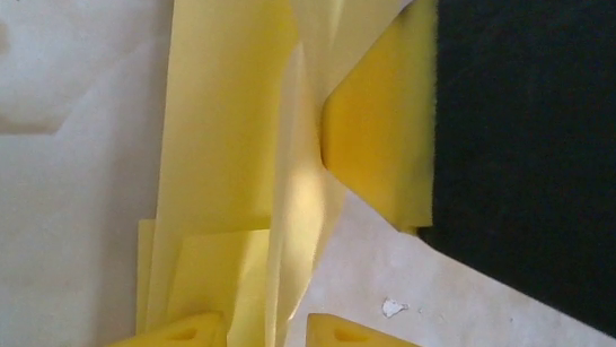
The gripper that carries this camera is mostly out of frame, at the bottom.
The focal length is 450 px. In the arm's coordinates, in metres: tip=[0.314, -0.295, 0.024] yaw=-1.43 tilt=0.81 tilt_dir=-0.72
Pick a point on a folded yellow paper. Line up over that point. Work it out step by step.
Folded yellow paper: pixel (238, 101)
Going straight down, the gripper lands at: (247, 326)
Gap right in the picture ~ -0.003 m
Gap up in the picture ~ 0.050 m
Picture right, in the arm's axes = (cos(yaw), sin(yaw)) = (cos(-1.43), sin(-1.43)) = (0.140, -0.990)
Picture up, in the arm's axes = (-sin(yaw), cos(yaw)) = (0.990, 0.140)
Move = gap right * picture right + gap up * picture up = -0.003 * (0.140, -0.990) + 0.050 * (0.990, 0.140) = (0.049, 0.010) m
New position = tip + move = (0.314, -0.295) + (0.049, 0.010) = (0.363, -0.285) m
Length of the move = sqrt(0.049**2 + 0.010**2) = 0.050 m
Lined up before moving (within 0.02 m)? 0.050 >= 0.02, so no
